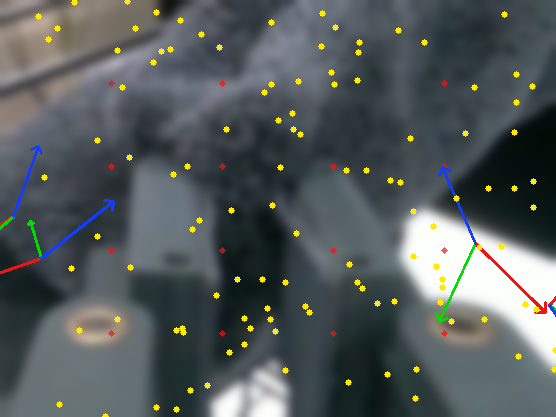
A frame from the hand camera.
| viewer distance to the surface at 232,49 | 0.117m |
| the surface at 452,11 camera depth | 0.126m |
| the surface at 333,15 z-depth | 0.118m |
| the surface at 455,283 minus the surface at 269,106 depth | 0.448m |
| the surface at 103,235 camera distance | 0.102m |
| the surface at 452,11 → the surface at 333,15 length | 0.022m |
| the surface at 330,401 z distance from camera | 0.080m |
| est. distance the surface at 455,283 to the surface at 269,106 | 0.469m |
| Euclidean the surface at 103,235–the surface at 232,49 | 0.037m |
